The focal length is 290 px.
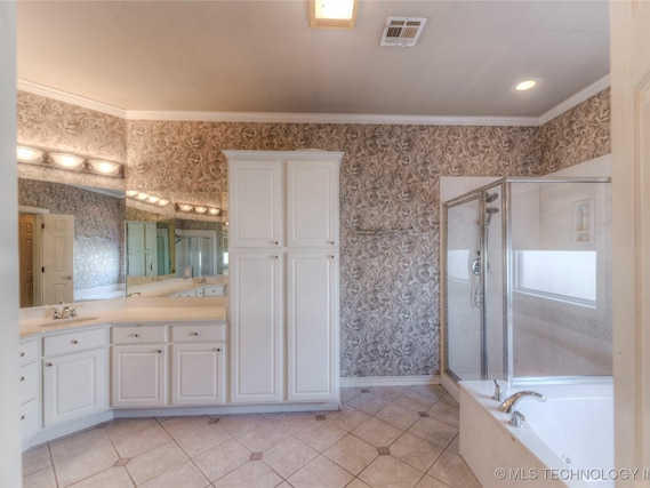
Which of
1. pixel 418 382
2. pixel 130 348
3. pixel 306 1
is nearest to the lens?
pixel 306 1

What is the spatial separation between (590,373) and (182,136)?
3974mm

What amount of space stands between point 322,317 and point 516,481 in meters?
1.46

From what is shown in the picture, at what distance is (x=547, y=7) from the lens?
1.48m

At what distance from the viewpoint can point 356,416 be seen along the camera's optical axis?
2281 mm

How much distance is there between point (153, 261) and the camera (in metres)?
2.72

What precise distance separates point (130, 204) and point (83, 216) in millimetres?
352

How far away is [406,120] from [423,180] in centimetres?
60

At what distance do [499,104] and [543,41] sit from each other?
0.79 m

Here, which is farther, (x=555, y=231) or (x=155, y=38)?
(x=555, y=231)

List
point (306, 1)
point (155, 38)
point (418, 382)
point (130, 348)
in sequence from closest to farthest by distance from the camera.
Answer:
point (306, 1)
point (155, 38)
point (130, 348)
point (418, 382)

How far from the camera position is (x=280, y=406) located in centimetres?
236

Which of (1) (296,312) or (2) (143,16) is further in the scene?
(1) (296,312)

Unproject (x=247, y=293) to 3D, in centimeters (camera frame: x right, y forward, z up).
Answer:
(-61, 229, -39)

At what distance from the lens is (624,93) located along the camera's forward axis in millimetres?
544

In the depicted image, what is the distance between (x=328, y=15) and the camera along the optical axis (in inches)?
61.3

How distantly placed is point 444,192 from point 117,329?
3062mm

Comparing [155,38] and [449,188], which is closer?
[155,38]

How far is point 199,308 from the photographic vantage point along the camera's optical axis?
2.73 m

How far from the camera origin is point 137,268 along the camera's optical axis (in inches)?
107

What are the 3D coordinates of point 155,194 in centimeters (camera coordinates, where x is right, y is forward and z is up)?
(-157, 274, 46)

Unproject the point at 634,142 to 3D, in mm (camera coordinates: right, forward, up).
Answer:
(584, 508, 191)

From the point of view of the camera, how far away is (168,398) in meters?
2.28
